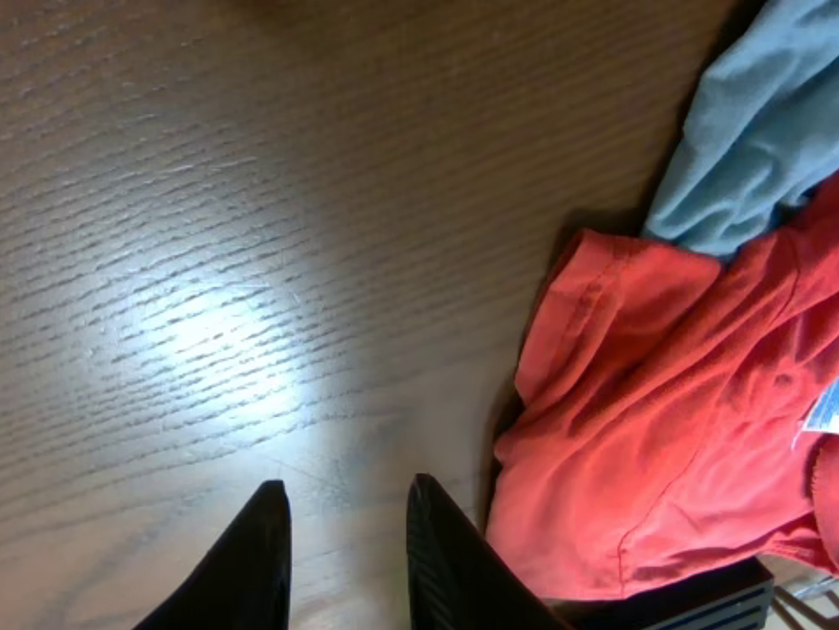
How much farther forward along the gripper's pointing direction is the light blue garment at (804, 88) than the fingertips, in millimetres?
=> 134 millimetres
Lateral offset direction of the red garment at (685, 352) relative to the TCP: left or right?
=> Right
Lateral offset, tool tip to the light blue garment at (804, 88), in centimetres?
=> Right 15.4 centimetres
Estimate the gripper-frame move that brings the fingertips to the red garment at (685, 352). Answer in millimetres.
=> Right 126 millimetres, down 29 millimetres, forward 115 millimetres
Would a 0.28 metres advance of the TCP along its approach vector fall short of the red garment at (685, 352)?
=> No
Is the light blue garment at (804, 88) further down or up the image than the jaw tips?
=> Up
